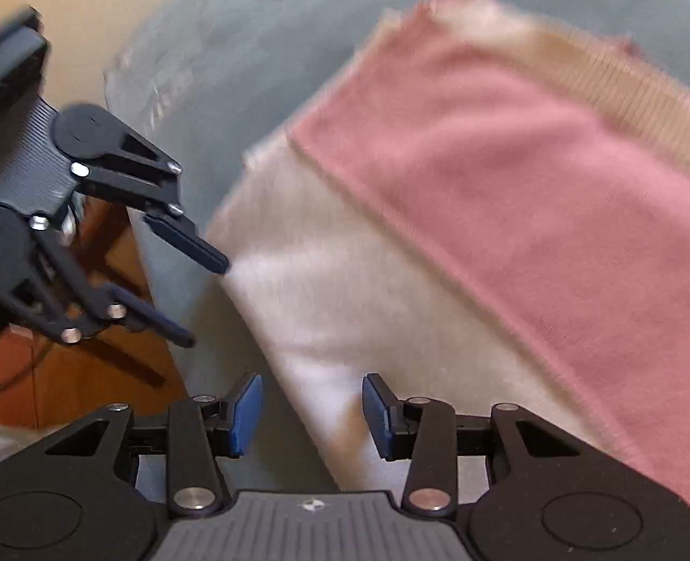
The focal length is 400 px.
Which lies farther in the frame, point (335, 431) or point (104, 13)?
point (104, 13)

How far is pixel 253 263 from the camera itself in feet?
0.763

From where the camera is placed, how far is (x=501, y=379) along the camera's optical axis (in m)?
0.146

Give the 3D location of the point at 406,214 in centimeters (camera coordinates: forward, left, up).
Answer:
(19.1, -3.0, 3.2)

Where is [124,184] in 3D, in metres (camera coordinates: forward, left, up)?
(0.207, 0.130, 0.059)

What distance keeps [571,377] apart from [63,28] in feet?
5.754

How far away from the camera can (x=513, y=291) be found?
152mm

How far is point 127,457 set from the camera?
0.231ft

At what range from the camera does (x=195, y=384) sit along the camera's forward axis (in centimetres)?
24.7

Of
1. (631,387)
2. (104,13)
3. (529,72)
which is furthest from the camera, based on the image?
(104,13)

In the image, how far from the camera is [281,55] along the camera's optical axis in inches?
13.62

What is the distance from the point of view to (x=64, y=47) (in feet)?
3.464

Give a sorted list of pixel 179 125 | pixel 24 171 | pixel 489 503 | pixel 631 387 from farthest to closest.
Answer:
pixel 179 125 > pixel 24 171 > pixel 631 387 > pixel 489 503

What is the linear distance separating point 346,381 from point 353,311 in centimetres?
3.4

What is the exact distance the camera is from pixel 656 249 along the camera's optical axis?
125mm

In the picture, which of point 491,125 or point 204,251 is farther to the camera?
point 204,251

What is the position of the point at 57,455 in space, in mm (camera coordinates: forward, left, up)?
(57, 55, -34)

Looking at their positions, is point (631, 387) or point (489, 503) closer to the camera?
point (489, 503)

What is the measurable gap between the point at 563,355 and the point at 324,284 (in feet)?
0.392

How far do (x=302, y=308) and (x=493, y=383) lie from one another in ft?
0.338

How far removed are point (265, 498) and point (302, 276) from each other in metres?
0.159

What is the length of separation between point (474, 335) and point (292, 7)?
424 millimetres

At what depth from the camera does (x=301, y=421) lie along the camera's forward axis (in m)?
0.200
